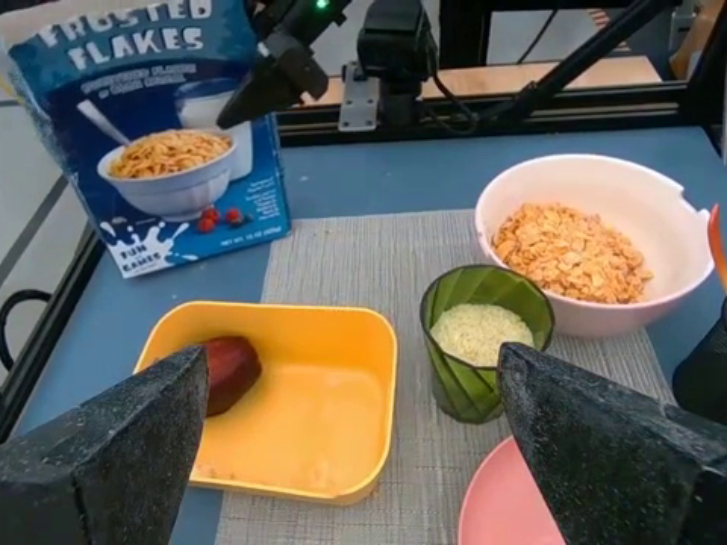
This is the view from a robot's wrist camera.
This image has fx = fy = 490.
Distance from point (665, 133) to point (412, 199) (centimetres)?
Around 32 centimetres, point to point.
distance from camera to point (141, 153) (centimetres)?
Roughly 44 centimetres.
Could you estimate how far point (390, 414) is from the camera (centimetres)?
Roughly 34 centimetres.
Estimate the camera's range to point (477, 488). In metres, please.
0.35 metres, roughly.
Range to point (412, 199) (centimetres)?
The camera is 59 centimetres from point (412, 199).
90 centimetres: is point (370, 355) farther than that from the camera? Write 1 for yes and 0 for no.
0
